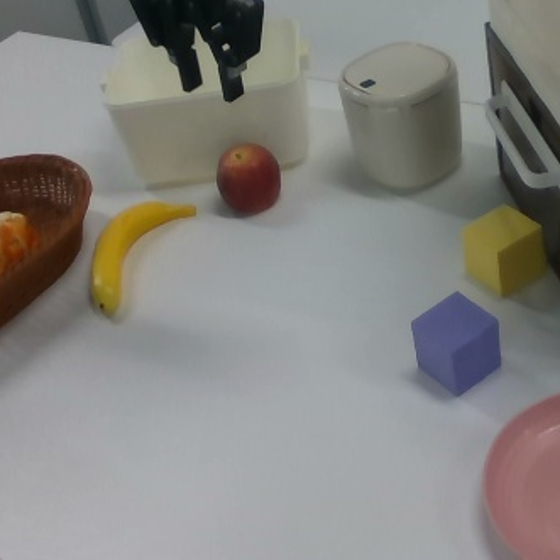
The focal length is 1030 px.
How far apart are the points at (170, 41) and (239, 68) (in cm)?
7.0
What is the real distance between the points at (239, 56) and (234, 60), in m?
0.007
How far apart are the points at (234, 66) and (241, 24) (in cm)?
5.5
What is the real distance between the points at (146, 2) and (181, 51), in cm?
5.4
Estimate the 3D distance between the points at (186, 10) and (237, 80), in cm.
7.6
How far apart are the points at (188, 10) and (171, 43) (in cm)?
5.5
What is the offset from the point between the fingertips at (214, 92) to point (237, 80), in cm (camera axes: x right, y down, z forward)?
2.7, -0.9, -3.0
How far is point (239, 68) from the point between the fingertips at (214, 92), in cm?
4.6
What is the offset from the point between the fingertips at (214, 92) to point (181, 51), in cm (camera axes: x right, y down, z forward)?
-2.7, -3.6, -1.3
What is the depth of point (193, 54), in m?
0.956
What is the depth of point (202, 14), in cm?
88.8
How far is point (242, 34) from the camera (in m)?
0.880
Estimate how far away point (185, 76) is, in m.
0.952
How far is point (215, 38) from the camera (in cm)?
89.9
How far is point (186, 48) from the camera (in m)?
0.948
